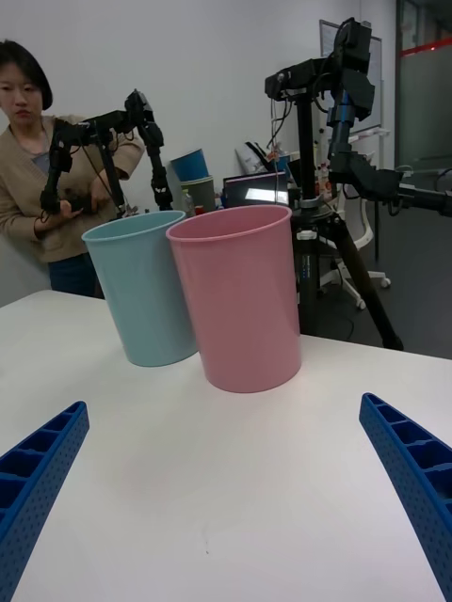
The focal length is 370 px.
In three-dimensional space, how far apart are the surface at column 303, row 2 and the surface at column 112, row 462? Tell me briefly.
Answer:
Around 3837 millimetres.
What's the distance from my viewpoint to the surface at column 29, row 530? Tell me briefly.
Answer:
99 millimetres, roughly.
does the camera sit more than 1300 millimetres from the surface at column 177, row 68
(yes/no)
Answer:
yes
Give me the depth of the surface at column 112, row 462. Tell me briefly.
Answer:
About 420 millimetres from the camera.
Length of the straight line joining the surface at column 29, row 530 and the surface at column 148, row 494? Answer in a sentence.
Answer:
It's about 306 millimetres.
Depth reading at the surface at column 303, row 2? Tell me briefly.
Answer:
Roughly 3036 millimetres from the viewpoint.
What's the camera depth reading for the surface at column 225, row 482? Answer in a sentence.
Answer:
The camera is 371 millimetres from the surface at column 225, row 482.
